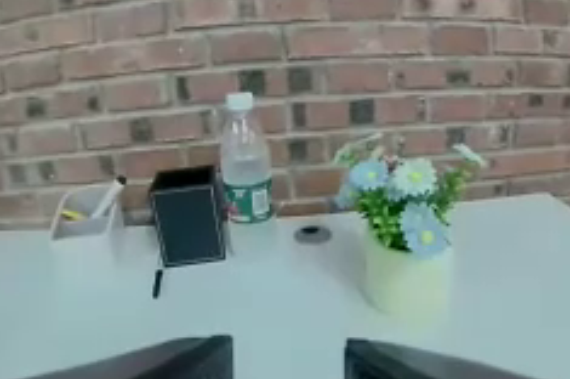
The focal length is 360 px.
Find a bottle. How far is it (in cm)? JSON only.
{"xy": [246, 154], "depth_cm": 44.9}
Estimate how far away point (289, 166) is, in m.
0.618
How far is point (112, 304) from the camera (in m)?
0.418
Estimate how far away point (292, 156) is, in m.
0.613
